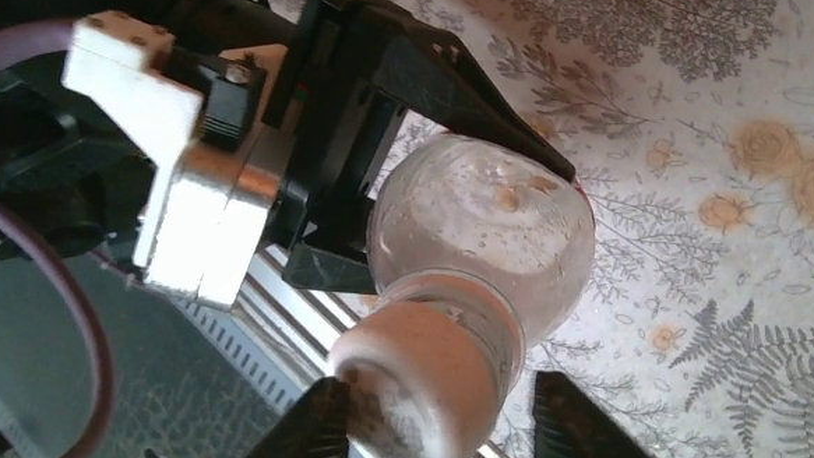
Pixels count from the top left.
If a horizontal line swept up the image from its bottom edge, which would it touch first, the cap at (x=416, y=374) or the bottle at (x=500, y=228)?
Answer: the cap
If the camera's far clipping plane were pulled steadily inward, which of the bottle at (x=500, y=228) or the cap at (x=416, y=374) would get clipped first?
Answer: the bottle
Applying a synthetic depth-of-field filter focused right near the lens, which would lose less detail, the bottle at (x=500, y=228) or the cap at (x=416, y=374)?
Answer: the cap
